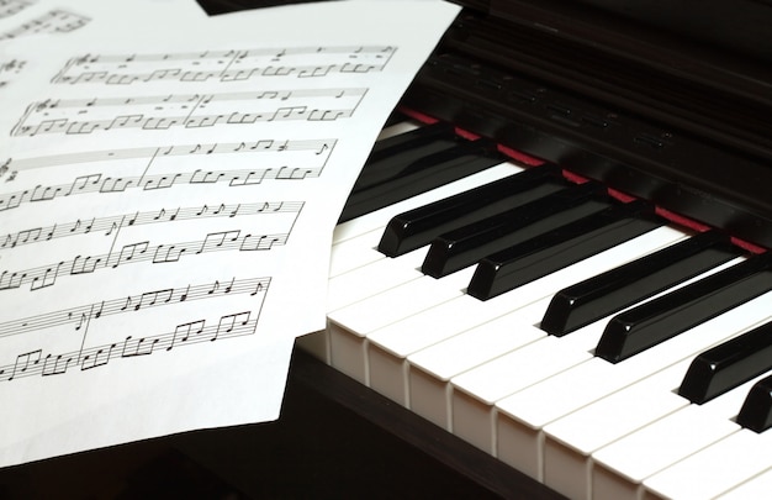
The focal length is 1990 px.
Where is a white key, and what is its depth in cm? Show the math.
Location: (554, 363)
Opposite edges: (453, 427), (662, 227)
Size in pixels = sqrt((662 - 453)^2 + (427 - 227)^2) = 289 px
Real size ≈ 11.7 cm
Depth = focal length * real size / size in pixels = 1990 * 11.7 / 289 = 80.6 cm
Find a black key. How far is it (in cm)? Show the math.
Location: (635, 283)
Opposite edges: (542, 322), (729, 243)
Size in pixels = sqrt((729 - 542)^2 + (322 - 243)^2) = 203 px
Real size ≈ 8.1 cm
Depth = focal length * real size / size in pixels = 1990 * 8.1 / 203 = 79.4 cm
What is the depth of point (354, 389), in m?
0.80
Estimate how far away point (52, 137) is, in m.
0.92
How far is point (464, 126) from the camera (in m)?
0.93
